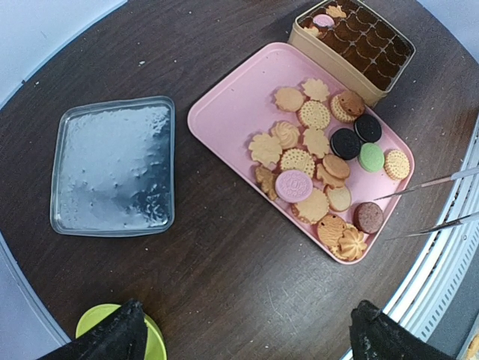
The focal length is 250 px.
To move the dark red cookie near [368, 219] closer to the middle of the picture, which way would it have to go, right or left?
Left.
Which half of the picture would contain the dark red cookie, right or left, after a flip that keeps the left and right edges where they are?
Right.
